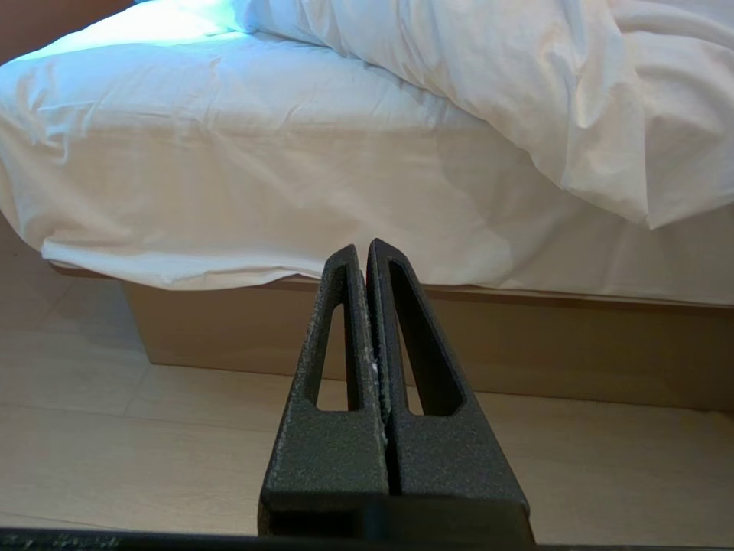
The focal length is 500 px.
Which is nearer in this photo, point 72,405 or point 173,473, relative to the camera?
point 173,473

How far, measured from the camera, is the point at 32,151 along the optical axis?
65.9 cm

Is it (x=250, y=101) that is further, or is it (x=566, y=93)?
(x=250, y=101)

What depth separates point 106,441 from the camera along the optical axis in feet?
2.746

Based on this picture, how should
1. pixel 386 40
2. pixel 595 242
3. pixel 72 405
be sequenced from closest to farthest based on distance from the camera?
pixel 386 40 → pixel 595 242 → pixel 72 405

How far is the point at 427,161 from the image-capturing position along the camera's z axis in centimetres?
62.6

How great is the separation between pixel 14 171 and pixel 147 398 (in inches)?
18.24

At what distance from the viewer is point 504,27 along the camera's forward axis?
0.521m

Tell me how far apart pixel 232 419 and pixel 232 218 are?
40.0cm

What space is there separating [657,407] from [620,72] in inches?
26.70

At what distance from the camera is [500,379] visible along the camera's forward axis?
3.054 feet

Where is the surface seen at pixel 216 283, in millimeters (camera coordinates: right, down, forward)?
(-219, 12, 710)

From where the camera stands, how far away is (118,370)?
0.962 meters

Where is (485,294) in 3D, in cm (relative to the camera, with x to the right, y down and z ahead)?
(16.1, 2.6, 70.4)

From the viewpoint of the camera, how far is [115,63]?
677 millimetres

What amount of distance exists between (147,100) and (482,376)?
0.712 m

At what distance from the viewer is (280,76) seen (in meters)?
0.644

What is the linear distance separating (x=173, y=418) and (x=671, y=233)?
2.705ft

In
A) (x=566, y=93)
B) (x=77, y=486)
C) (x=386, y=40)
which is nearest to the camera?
(x=566, y=93)

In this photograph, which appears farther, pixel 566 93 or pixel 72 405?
pixel 72 405

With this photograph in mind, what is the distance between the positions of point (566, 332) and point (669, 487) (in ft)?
0.944

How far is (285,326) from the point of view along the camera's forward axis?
881mm

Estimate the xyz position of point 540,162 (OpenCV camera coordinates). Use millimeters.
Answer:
(180, -118, 538)
